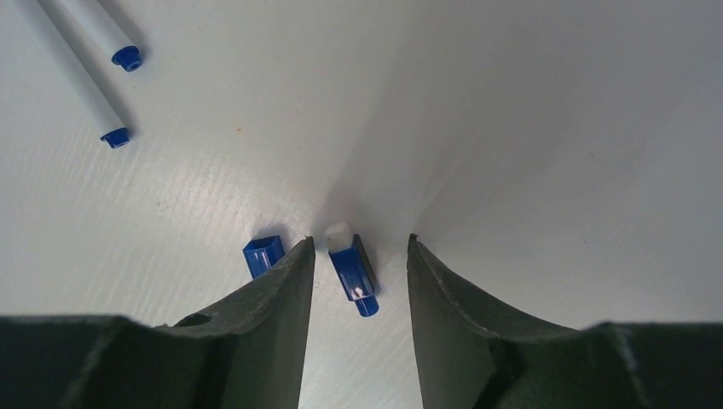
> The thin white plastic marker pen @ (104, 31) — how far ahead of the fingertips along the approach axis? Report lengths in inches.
1.9 in.
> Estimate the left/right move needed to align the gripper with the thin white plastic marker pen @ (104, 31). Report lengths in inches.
Left: 3.6 in.
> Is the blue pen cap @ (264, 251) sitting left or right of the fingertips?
Left.
